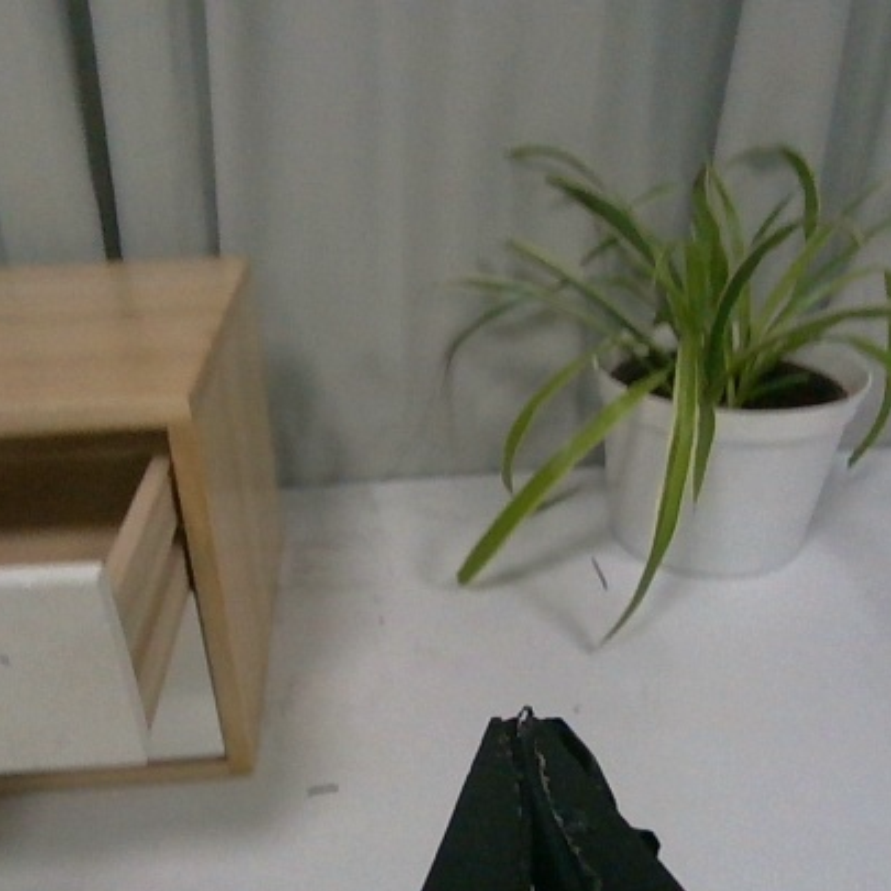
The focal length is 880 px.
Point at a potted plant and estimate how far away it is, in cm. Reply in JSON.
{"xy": [733, 350], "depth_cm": 58.6}
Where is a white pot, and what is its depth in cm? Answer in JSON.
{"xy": [773, 456], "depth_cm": 55.1}
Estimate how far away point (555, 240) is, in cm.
64.6
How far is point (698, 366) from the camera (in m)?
0.531
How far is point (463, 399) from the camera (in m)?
0.707
